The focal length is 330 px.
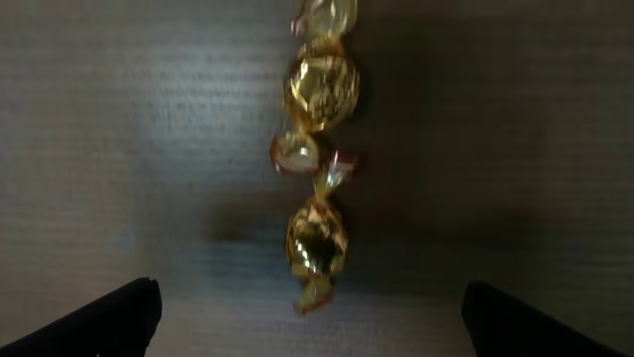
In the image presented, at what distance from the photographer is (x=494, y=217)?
0.365 feet

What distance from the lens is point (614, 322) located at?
0.119 meters

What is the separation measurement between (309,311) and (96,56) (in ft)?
0.373

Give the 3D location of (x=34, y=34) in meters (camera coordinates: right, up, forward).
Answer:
(-0.089, 0.047, 0.103)

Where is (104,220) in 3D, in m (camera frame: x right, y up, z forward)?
(-0.076, -0.014, 0.117)

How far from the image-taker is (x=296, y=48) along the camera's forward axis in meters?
0.101

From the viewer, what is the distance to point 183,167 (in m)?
0.111

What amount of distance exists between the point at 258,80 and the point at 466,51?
6.6cm

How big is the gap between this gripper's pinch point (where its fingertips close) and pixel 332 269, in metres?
0.009

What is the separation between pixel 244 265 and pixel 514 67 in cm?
11.2

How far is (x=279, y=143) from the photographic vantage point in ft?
0.333

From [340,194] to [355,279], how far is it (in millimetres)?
33

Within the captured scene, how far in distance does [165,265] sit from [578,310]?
0.502 ft

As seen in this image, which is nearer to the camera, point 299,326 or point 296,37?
point 296,37

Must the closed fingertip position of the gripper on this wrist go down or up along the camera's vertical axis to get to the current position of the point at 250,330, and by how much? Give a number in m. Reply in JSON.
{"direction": "down", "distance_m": 0.027}

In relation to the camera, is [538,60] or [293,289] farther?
[293,289]

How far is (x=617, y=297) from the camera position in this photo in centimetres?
11.7

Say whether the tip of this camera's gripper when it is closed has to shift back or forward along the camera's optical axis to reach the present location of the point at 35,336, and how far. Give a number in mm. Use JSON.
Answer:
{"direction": "back", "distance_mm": 39}

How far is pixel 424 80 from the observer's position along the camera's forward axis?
4.02 inches

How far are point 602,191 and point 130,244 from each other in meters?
0.166

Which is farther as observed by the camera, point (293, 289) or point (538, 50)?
point (293, 289)

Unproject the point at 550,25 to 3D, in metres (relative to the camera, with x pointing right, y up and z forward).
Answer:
(0.071, 0.047, 0.097)

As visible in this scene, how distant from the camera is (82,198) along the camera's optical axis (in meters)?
0.115

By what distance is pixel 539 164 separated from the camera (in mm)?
107

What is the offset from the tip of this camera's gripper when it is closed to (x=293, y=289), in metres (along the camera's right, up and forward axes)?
(-0.008, -0.009, 0.021)
